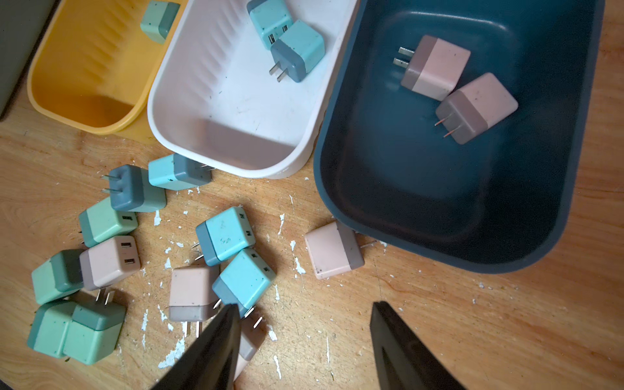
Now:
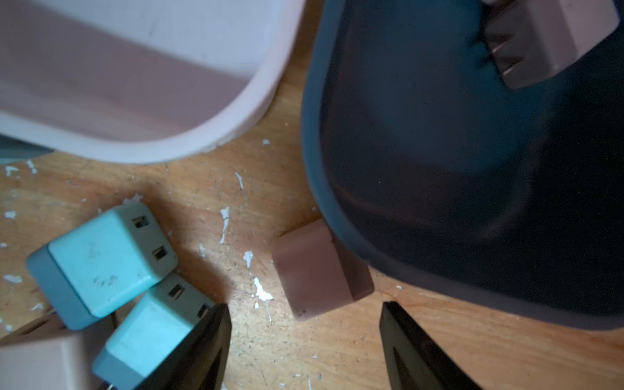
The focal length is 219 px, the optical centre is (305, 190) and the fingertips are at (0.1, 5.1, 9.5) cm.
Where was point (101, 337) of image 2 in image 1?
[216, 275]
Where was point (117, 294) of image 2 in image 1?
[229, 248]
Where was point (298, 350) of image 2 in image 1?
[320, 312]
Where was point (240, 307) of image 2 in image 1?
[286, 276]
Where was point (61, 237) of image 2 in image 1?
[211, 218]
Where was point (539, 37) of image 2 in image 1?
[459, 116]
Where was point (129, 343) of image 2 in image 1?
[230, 274]
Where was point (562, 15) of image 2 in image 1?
[471, 104]
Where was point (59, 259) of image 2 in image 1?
[209, 227]
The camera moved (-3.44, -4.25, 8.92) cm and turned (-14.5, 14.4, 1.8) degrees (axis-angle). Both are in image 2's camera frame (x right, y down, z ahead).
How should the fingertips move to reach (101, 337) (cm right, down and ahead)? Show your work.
Match in image 1: (216, 275)
Lens distortion: small
Without the rotation = (216, 275) rotated by (14.5, -14.4, -1.8) degrees = (154, 227)
Disparity in y = 227 - 337 = -110 px
Pixels from centre = 227 - 190 = 37 px
Depth = (focal length * move down - pixels from centre * move ahead) / disparity = (219 * (-4.25) - 37 * 8.92) / (-110) = (-930.75 - 330.04) / (-110) = -1260.79 / (-110) = 11.5 cm
Right of the camera: about -10.7 cm
Down from the camera: about 7.2 cm
From the fingertips = (right, down, depth) - fingertips = (-10.7, 7.2, 11.5) - (0.1, 5.1, 9.5) = (-10.8, 2.1, 2.0) cm
Is that point where the fingertips would close? no
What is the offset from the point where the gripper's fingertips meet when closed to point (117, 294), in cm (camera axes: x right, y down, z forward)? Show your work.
Match in image 1: (229, 248)
Lens distortion: small
Without the rotation = (229, 248) rotated by (14.5, -14.4, -1.8) degrees = (165, 198)
Disparity in y = 198 - 294 = -96 px
Pixels from centre = 198 - 190 = 8 px
Depth = (focal length * move down - pixels from centre * move ahead) / disparity = (219 * (-4.25) - 8 * 8.92) / (-96) = (-930.75 - 71.36) / (-96) = -1002.11 / (-96) = 10.4 cm
Right of the camera: about -8.9 cm
Down from the camera: about 4.6 cm
From the fingertips = (right, down, depth) - fingertips = (-8.9, 4.6, 10.4) - (0.1, 5.1, 9.5) = (-9.0, -0.5, 0.9) cm
Is that point where the fingertips would close? no
